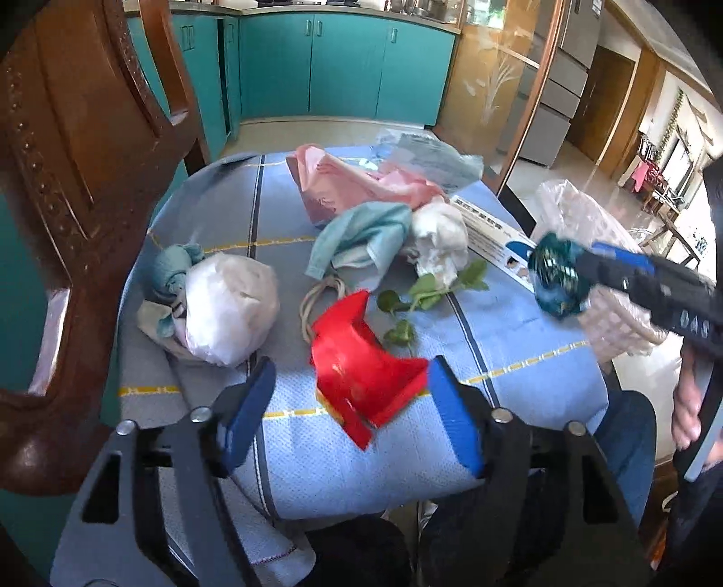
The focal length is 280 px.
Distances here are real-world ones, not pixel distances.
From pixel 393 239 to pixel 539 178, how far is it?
1987 millimetres

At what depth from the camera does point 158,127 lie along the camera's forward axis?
0.177 meters

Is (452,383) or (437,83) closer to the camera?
(452,383)

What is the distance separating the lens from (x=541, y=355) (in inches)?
7.51

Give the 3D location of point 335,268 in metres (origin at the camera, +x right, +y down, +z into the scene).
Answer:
(-0.011, -0.015, 0.198)

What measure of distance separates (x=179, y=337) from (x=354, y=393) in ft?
0.347

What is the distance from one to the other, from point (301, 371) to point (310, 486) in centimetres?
7.6

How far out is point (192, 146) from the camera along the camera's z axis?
254mm

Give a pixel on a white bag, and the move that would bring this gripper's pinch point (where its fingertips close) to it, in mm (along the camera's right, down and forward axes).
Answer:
(231, 307), offset (-60, -26, 0)

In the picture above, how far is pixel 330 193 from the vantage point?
193 mm

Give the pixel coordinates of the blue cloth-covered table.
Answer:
(289, 465)

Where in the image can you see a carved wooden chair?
(68,181)

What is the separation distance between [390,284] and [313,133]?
4.690 feet

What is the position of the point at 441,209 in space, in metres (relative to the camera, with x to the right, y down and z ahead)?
(0.066, -0.059, 0.189)

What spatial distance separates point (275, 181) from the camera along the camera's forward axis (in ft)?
1.011

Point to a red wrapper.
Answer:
(362,361)

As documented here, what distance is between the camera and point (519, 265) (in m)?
0.233

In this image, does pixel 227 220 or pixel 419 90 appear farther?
pixel 419 90

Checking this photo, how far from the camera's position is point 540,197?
0.264 meters

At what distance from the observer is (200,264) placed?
134mm

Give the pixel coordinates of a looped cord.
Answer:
(313,297)

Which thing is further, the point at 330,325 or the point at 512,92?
the point at 512,92
